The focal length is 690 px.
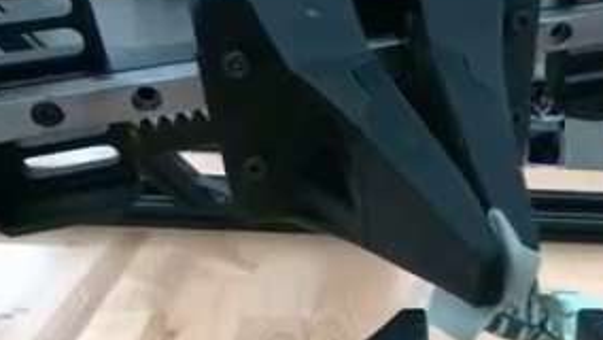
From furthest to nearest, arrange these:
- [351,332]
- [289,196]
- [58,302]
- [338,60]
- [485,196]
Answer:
1. [58,302]
2. [351,332]
3. [289,196]
4. [338,60]
5. [485,196]

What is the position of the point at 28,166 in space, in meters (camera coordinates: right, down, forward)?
(-0.062, 0.000, 0.176)

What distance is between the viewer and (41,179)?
180 millimetres

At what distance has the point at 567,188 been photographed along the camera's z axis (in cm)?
65.2

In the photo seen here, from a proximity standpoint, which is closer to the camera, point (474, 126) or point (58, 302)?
point (474, 126)

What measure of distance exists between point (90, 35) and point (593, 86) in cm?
13.7

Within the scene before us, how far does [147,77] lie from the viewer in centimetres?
16.7

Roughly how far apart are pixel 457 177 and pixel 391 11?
0.212ft

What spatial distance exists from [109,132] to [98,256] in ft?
1.316

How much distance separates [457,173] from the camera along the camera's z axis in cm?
12.1

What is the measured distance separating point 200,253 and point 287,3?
42.8 cm

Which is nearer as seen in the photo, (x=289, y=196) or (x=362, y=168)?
(x=362, y=168)

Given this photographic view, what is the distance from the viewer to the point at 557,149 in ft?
6.869

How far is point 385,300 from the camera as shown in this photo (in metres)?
0.481

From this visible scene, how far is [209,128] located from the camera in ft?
0.566

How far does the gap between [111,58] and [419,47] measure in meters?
0.075

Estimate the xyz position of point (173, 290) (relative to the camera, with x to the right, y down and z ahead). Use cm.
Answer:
(-8.7, 8.5, 50.1)

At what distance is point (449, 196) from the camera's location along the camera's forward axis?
0.381 ft

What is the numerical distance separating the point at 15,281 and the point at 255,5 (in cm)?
43.6

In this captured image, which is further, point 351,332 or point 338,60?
point 351,332

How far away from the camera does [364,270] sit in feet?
1.711

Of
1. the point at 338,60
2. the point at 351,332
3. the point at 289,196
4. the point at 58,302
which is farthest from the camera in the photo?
the point at 58,302

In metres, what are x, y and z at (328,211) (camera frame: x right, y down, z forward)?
(0.006, 0.009, 0.155)
